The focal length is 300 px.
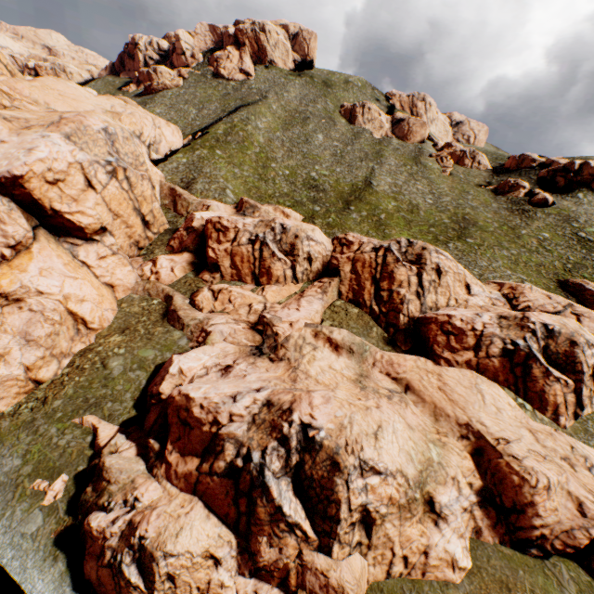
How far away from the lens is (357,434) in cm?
1809

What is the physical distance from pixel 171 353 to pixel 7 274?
16.5 metres

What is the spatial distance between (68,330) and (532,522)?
1570 inches

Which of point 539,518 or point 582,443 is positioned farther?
point 582,443

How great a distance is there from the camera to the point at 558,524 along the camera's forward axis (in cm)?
1827

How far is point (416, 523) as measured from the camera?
18.4 meters

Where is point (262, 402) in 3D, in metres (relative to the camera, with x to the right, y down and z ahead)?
(-2.41, 7.30, 20.59)

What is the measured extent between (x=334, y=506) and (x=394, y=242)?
30.8 m

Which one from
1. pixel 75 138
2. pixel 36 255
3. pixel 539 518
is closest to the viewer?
pixel 539 518

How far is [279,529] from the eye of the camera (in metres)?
16.3

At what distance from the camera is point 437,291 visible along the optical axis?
116 ft

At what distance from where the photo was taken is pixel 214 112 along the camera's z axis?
78312mm

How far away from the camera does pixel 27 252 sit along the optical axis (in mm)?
29031

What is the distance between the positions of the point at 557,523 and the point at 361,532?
12484 mm

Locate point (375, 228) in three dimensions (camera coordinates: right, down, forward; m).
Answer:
(13.61, -11.84, 51.53)

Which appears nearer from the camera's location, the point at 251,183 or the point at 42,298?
the point at 42,298

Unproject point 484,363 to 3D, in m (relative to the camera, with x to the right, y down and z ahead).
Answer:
(17.60, 6.21, 27.81)

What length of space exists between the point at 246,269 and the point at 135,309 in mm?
13738

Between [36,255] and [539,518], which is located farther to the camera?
[36,255]

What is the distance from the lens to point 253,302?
35312mm

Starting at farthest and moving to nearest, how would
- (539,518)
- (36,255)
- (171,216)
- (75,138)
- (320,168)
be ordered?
(320,168)
(171,216)
(75,138)
(36,255)
(539,518)

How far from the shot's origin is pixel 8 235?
2811 cm

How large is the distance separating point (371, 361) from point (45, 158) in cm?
3778
